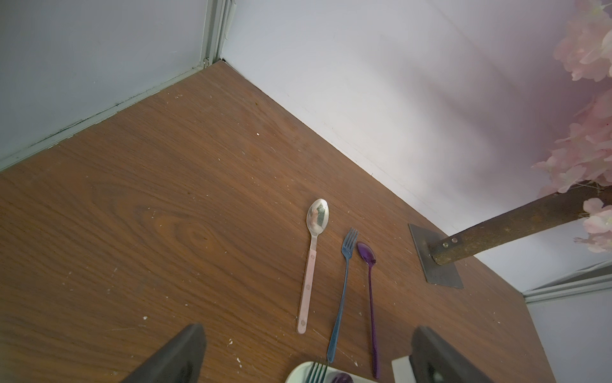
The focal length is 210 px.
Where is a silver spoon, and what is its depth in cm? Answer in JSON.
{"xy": [317, 217], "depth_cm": 39.3}
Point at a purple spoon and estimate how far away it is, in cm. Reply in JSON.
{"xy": [366, 253], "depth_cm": 42.4}
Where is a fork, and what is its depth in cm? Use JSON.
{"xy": [351, 237], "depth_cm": 43.9}
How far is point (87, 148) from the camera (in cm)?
28.2
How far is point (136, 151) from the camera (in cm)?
31.4
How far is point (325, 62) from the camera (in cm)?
47.4
